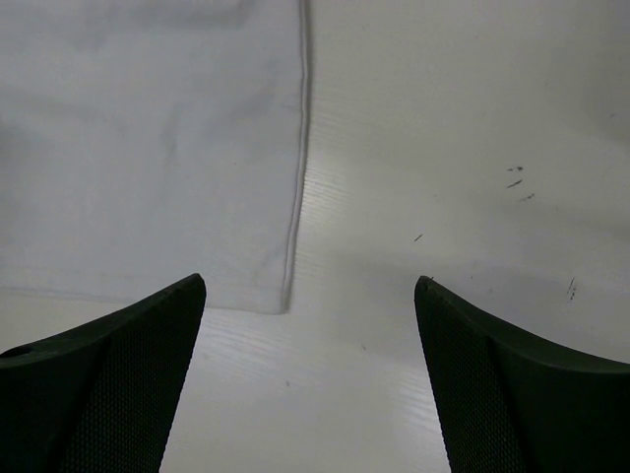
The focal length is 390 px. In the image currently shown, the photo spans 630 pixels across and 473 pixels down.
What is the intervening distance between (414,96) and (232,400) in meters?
0.288

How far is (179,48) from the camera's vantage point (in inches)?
12.40

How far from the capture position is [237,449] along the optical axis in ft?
1.081

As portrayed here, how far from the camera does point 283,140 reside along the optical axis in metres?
0.307

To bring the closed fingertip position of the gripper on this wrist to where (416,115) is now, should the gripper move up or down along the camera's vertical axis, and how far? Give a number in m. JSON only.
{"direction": "up", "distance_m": 0.108}

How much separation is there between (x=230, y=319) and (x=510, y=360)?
0.913 ft

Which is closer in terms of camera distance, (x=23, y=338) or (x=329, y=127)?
(x=329, y=127)

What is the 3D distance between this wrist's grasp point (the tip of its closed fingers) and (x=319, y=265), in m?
0.160

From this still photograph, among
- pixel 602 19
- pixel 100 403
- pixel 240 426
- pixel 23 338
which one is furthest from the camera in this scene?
pixel 23 338

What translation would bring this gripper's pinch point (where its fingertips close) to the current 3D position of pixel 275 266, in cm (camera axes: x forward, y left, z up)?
(16.4, 3.4, -0.8)

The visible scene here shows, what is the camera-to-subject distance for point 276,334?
318mm

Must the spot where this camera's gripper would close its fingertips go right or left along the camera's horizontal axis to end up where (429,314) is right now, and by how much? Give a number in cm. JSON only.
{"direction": "right", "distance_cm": 4.1}

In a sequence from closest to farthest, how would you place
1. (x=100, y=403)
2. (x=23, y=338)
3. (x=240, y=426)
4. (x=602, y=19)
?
1. (x=100, y=403)
2. (x=602, y=19)
3. (x=240, y=426)
4. (x=23, y=338)

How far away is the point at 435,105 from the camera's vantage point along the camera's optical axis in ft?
0.949

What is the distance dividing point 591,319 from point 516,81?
184mm

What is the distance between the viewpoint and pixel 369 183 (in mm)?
300

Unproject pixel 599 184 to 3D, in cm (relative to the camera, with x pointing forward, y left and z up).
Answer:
(27.6, -19.9, 3.5)

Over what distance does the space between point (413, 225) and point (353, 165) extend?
65mm

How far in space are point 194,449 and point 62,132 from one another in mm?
302

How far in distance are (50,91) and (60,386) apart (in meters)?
0.363

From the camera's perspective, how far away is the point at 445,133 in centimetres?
28.9

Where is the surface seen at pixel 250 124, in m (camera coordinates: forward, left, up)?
(0.309, 0.059, 0.087)

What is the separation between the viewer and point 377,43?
0.293 metres

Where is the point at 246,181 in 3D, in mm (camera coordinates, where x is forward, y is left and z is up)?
(313, 62, 42)

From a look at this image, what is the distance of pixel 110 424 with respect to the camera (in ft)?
0.277

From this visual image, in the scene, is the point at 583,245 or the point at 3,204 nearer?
the point at 583,245

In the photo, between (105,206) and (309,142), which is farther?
(105,206)
